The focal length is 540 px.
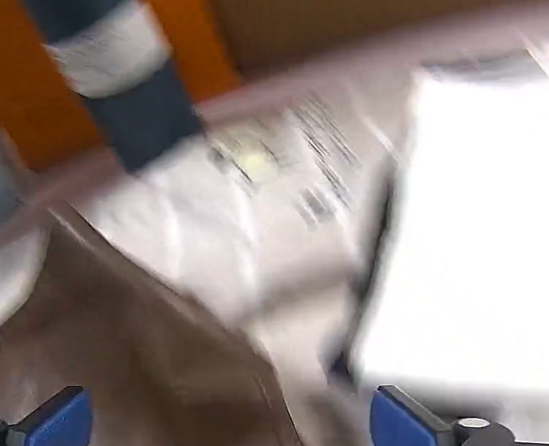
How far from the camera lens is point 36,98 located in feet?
1.316

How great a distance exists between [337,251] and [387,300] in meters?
0.063

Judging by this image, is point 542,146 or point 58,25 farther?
point 58,25

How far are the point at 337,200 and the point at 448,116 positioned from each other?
7.8 centimetres

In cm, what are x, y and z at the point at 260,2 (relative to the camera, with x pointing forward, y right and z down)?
(40.0, -0.8, -17.1)

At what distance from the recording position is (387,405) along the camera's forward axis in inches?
4.59

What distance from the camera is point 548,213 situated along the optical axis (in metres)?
0.217

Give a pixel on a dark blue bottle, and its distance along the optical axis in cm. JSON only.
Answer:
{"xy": [93, 20], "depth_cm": 29.7}

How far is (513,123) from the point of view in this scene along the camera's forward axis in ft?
0.877

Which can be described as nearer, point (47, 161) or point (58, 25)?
point (58, 25)

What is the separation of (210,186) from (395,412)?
0.793 feet

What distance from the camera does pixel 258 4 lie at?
401 mm

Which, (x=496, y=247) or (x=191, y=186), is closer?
(x=496, y=247)

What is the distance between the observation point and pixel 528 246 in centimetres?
20.9

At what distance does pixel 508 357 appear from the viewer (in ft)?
0.579

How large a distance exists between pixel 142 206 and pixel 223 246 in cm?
7.8

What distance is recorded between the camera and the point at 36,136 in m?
0.423

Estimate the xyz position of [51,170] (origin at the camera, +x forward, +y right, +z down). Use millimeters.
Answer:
(438, -188, -47)
